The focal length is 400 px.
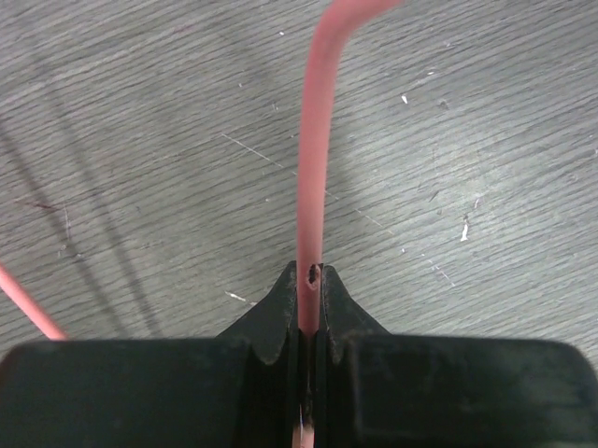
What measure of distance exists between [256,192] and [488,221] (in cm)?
9.3

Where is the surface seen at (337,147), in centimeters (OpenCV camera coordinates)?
(1.5, -2.9, 15.3)

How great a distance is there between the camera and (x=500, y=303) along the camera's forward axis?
16.5 cm

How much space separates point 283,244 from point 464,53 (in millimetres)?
99

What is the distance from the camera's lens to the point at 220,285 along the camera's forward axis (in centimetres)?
16.2

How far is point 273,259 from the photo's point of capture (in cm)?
16.1

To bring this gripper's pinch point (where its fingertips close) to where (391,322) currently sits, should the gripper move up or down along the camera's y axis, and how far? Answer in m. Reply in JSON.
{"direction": "down", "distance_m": 0.022}

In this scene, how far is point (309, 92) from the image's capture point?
0.147 metres

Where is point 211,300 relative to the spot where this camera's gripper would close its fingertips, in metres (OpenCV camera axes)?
(-0.038, 0.012, 0.014)

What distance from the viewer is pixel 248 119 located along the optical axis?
0.496 ft

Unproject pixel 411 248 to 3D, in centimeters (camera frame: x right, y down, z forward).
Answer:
(4.5, 1.0, 16.0)

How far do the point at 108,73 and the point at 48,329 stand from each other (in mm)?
103

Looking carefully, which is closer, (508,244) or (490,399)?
(490,399)

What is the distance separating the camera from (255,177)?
0.509ft

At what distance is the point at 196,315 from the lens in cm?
16.4

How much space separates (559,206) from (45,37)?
20.4cm

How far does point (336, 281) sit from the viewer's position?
4.73 inches

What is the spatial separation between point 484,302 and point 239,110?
0.410 feet

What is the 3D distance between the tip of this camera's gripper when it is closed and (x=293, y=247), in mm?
15

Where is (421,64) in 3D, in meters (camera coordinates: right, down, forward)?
(0.046, -0.059, 0.148)

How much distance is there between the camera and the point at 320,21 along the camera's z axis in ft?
0.473

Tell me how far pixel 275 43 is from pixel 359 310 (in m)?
0.102

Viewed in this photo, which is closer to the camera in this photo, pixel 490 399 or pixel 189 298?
pixel 490 399

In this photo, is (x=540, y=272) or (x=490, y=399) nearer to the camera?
(x=490, y=399)

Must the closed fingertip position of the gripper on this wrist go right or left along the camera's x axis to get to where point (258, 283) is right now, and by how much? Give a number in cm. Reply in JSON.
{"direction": "left", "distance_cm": 1.9}
